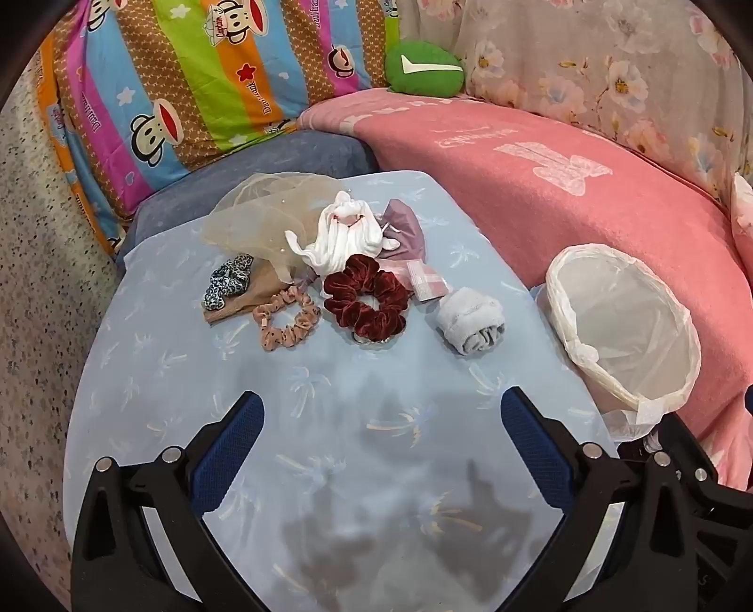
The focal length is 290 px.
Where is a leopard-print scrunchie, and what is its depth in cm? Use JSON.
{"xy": [228, 281], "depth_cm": 30.6}
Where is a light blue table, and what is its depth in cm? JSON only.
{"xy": [330, 414], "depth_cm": 23.1}
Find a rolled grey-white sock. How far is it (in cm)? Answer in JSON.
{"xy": [471, 320], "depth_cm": 23.7}
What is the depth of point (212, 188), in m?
0.620
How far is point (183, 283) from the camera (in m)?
0.365
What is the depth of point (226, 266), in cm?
30.6
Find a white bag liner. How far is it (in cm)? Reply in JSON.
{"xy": [626, 325], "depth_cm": 34.5}
